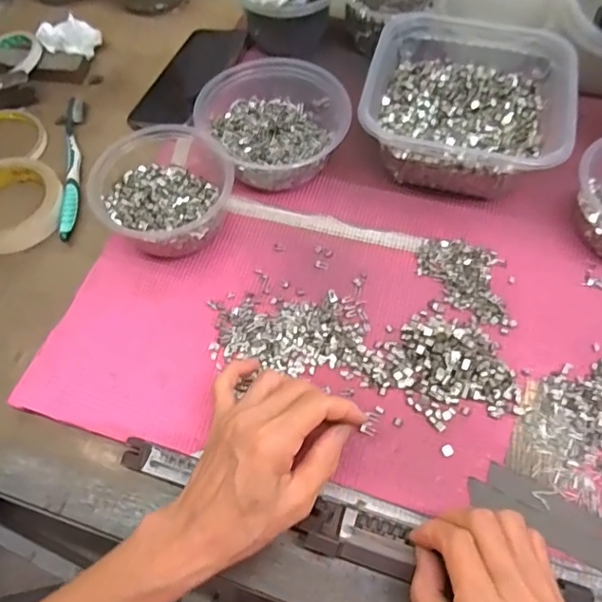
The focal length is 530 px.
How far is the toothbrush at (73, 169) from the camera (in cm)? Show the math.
Edges: (76, 97), (68, 241)
True size across the line of sight ~ 14.1 cm
Size in the image = sqrt((76 - 68)**2 + (241 - 97)**2) = 144 px
Distance = focal length * true size / size in the image = 530 * 14.1 / 144 = 51.9 cm
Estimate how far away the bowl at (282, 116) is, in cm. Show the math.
Edges: (192, 118), (352, 118)
True size across the line of sight ~ 14.9 cm
Size in the image = 352 - 192 = 160 px
Distance = focal length * true size / size in the image = 530 * 14.9 / 160 = 49.4 cm
